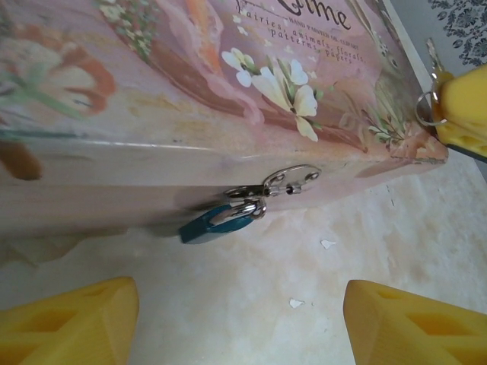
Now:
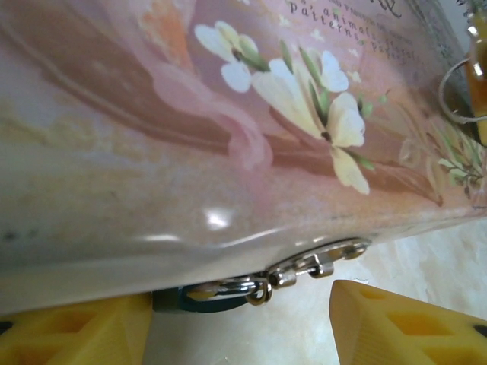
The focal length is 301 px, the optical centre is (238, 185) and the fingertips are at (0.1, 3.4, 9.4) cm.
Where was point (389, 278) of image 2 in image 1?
[354, 244]
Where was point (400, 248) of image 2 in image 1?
[366, 220]
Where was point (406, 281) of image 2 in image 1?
[370, 248]
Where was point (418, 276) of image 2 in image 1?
[381, 246]
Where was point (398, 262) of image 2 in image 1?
[363, 232]
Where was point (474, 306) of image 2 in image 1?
[431, 276]
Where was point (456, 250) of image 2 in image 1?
[418, 230]
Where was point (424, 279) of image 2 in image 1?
[386, 249]
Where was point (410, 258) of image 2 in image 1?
[375, 230]
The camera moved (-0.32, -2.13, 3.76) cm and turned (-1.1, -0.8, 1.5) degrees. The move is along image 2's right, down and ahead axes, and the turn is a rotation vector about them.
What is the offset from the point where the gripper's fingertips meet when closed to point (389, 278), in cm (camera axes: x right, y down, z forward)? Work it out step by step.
Match in image 1: (354, 244)
Lens distortion: small
Corrected for the turn = (354, 244) rotated by (1.1, 0.8, -1.5) degrees = (360, 235)
Disparity in y = 235 - 278 = -43 px
Pixels from centre = 235 - 185 = 50 px
Depth = (focal length * move down - pixels from centre * move ahead) / disparity = (301 * (-2.13) - 50 * 3.76) / (-43) = (-641.13 - 188) / (-43) = -829.13 / (-43) = 19.3 cm
Right of the camera: about 9.8 cm
Down from the camera: about 6.1 cm
From the fingertips = (right, down, depth) - fingertips = (9.8, 6.1, 19.3) - (0.1, 3.4, 9.4) = (9.7, 2.7, 9.9) cm
Would the fingertips close on that exact spot? no
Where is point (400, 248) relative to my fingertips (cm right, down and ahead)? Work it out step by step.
Match in image 1: (366, 220)
Lens distortion: small
Corrected for the turn = (366, 220) rotated by (1.1, 0.8, -1.5) degrees = (372, 211)
Disparity in y = 211 - 248 = -37 px
Pixels from centre = 211 - 185 = 26 px
Depth = (focal length * move down - pixels from centre * move ahead) / disparity = (301 * (-2.13) - 26 * 3.76) / (-37) = (-641.13 - 97.76) / (-37) = -738.89 / (-37) = 20.0 cm
Right of the camera: about 10.9 cm
Down from the camera: about 4.3 cm
From the fingertips = (right, down, depth) - fingertips = (10.9, 4.3, 20.0) - (0.1, 3.4, 9.4) = (10.8, 0.9, 10.6) cm
Would the fingertips close on that exact spot? no
